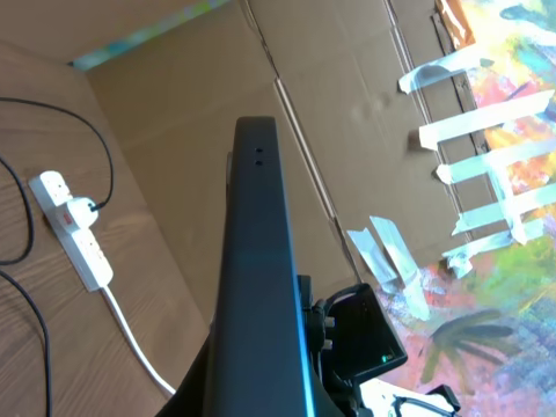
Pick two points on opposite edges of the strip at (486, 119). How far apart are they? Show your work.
Actual size ≈ 32.5 cm
Edge pixels: (420, 140), (549, 101)
Apparent size = sqrt((549 - 420)^2 + (140 - 101)^2) = 135 px
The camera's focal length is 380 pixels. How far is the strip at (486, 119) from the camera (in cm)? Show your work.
Distance from the camera = focal length * actual size / apparent size = 380 * 32.5 / 135 = 91.5 cm
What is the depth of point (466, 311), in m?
1.032
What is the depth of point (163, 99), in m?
0.965
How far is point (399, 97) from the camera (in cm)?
92.9
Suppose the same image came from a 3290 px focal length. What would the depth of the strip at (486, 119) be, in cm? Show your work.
Distance from the camera = focal length * actual size / apparent size = 3290 * 32.5 / 135 = 792.0 cm
